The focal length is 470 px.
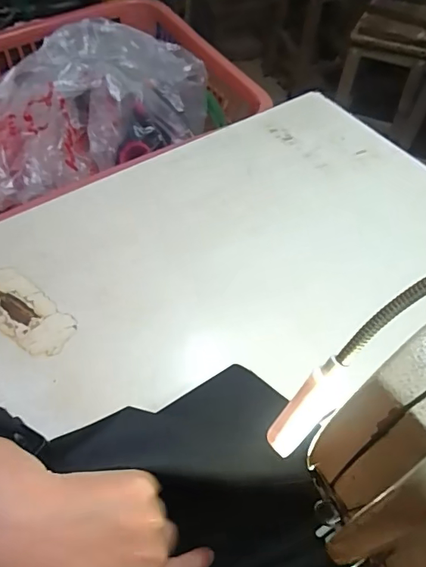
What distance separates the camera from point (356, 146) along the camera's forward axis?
558mm

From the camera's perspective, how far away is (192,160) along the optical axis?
54.1 centimetres

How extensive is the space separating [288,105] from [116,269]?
0.319 meters

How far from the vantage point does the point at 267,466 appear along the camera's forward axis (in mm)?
264

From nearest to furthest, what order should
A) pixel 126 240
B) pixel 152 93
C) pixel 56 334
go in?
pixel 56 334 → pixel 126 240 → pixel 152 93

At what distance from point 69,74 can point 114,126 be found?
0.074 m

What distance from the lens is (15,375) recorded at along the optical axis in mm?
374

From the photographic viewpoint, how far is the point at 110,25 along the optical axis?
0.569m

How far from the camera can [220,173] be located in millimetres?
535

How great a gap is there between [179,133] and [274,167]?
173 millimetres

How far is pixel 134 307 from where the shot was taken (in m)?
0.423

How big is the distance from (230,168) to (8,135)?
0.954 feet

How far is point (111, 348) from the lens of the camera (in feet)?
1.306

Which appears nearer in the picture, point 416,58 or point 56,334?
point 56,334

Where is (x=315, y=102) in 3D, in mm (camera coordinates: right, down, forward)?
(123, -219, 609)

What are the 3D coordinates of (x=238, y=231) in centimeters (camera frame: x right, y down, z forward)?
(2.4, -5.2, 49.1)

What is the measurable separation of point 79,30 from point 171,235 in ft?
0.939

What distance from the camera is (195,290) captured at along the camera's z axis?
44.1 cm

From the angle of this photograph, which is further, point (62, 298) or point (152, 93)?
point (152, 93)

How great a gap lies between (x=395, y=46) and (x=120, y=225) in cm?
119.6

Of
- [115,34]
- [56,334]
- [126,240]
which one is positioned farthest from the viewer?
[115,34]

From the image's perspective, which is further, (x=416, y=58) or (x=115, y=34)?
(x=416, y=58)

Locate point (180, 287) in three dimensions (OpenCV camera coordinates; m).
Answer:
(-0.031, 0.005, 0.441)
